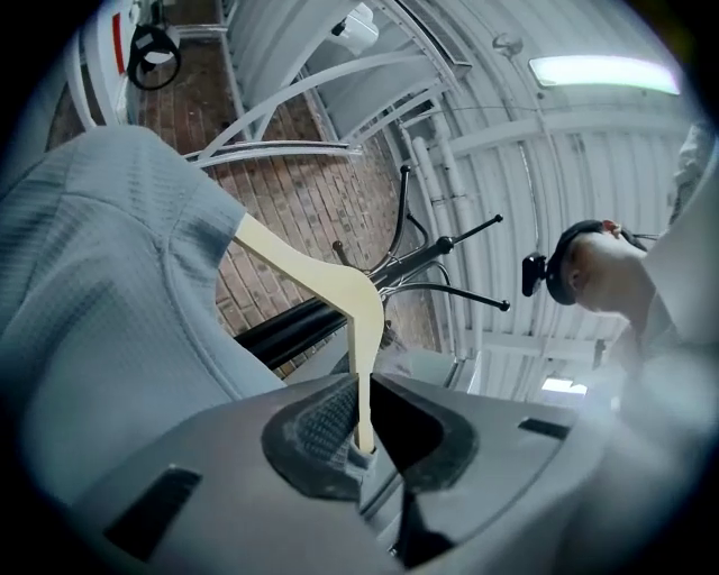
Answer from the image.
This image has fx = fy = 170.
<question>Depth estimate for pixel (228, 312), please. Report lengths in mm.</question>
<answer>Around 508mm.</answer>
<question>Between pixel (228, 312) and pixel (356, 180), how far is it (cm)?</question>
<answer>Around 95.5cm.</answer>
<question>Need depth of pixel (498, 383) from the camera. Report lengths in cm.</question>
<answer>Around 187.8cm.</answer>
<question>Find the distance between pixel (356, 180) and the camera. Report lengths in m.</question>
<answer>Around 0.915m.</answer>
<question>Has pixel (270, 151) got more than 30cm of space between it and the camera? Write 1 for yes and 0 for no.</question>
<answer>1</answer>
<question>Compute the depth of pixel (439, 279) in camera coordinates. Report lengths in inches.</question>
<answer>Around 60.1in.</answer>
